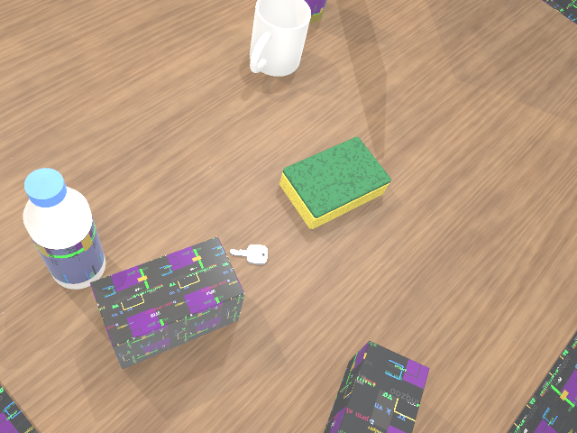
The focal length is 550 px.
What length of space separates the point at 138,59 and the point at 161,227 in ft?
0.841

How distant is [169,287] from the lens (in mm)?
502

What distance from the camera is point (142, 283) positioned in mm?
500

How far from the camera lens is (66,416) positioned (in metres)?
0.510

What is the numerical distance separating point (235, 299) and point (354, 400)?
0.462 ft

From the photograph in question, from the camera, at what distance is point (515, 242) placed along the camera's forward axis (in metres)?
0.687

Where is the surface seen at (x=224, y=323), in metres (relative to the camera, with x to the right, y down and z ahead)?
(-0.066, 0.110, 0.566)

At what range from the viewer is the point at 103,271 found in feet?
1.903

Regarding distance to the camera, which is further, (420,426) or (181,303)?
(420,426)

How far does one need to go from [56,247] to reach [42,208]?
1.81 inches

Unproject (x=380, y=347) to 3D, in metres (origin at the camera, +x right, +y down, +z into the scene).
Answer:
(0.085, 0.122, 0.510)

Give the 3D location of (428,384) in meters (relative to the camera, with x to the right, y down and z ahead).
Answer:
(0.149, 0.178, 0.580)

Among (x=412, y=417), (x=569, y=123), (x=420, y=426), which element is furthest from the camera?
(x=569, y=123)

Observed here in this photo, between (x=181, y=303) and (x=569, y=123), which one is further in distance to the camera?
(x=569, y=123)

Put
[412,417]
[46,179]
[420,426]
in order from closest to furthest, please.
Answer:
[46,179] < [412,417] < [420,426]

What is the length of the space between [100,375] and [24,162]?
0.267 m

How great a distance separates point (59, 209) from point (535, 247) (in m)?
0.555

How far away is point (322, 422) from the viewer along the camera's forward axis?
54.4 cm

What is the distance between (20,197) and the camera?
61.0cm

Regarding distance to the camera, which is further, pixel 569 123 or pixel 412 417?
pixel 569 123

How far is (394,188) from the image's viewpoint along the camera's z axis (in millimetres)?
698

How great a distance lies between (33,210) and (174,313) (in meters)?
0.148

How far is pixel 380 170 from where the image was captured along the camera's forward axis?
66.4 centimetres
